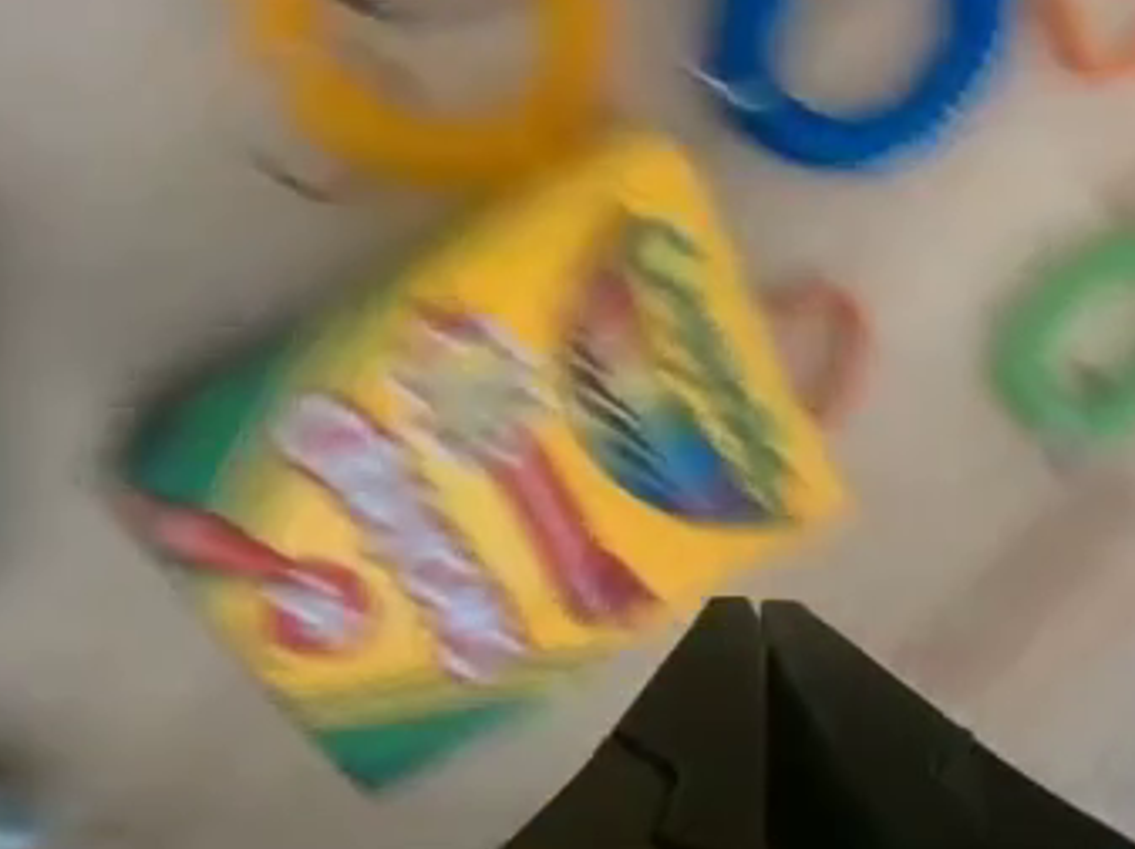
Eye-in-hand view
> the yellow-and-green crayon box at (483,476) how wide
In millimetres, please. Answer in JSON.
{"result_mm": 96}
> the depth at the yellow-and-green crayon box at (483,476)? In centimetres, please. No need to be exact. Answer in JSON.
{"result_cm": 17}
